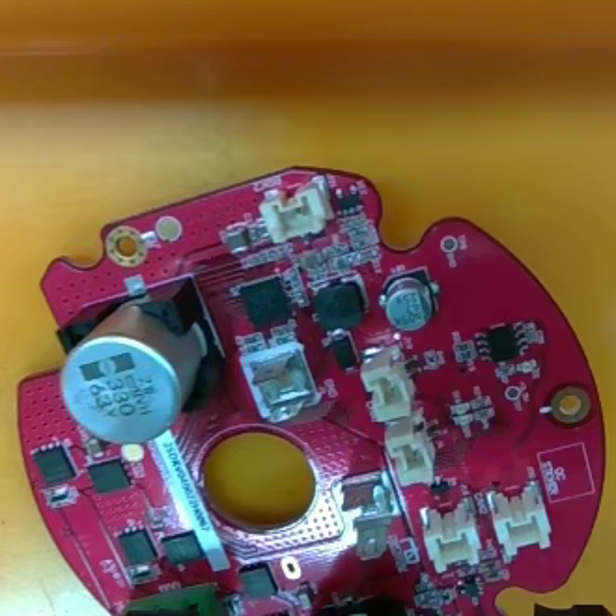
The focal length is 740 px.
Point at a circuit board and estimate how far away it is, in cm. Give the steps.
Position in the image: (445, 428)
Edges: (44, 517), (582, 356)
Size in the image = √((582 - 44)² + (517 - 356)²) = 562 px
Actual size ≈ 9.0 cm
Distance = focal length × actual size / size in the image = 740 × 9.0 / 562 = 11.9 cm
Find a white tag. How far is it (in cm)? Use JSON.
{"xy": [193, 508], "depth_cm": 11.8}
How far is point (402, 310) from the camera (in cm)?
10.6
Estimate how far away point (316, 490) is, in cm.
11.7
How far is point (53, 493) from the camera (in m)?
0.117
